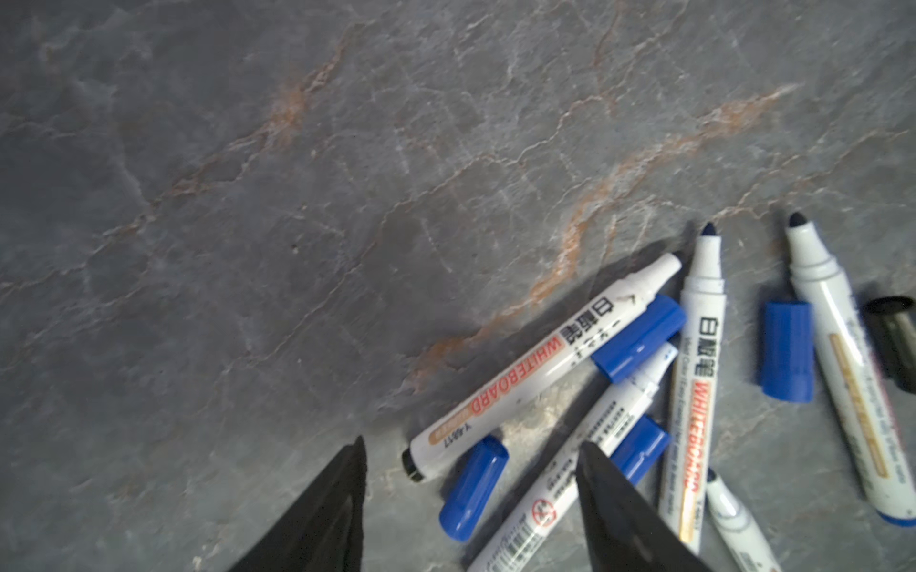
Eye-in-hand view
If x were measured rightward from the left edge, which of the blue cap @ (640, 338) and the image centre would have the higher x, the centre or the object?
the object
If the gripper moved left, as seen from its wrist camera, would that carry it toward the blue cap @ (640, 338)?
no
